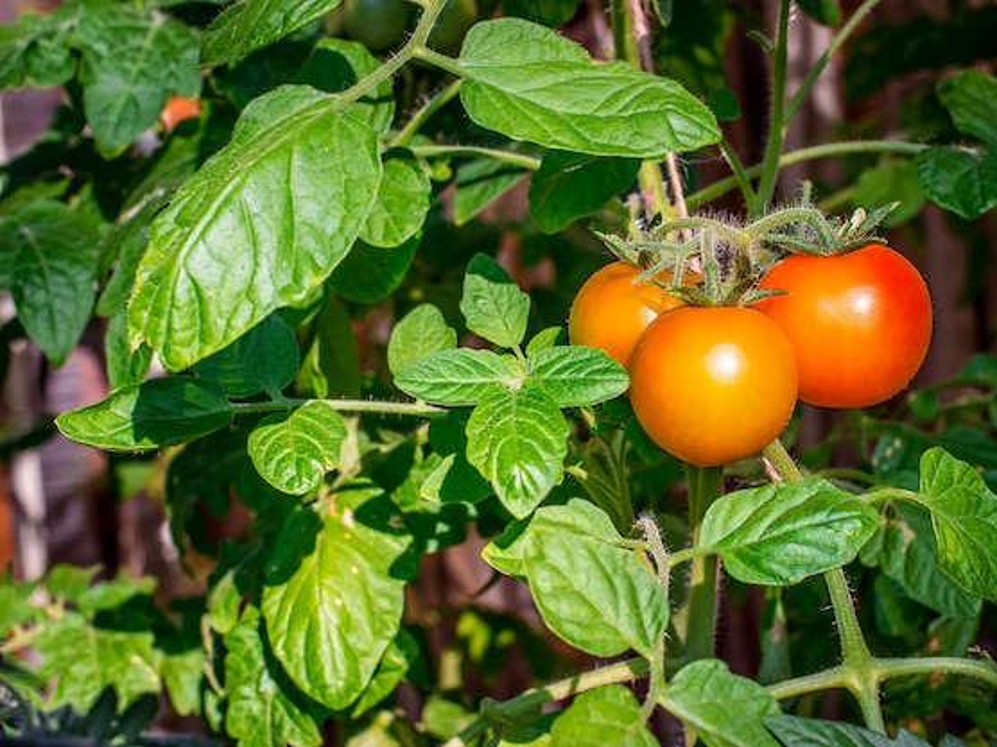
Prompt: From the viewpoint of this shot, is the surface at [180, 18] under 30 cm away? True or false?
Response: false

Prompt: Work out how far the ripening tomato near [850, 323] is from the camera's viewpoint. Answer in a sentence.
Response: Its depth is about 51.5 cm.

Prompt: depth from camera for the green leaf near [255, 226]
Tell me briefly.
Response: Approximately 47.4 cm.

Prompt: Are the camera and the tomato cluster less than 110 cm apart? True or false?
Response: true

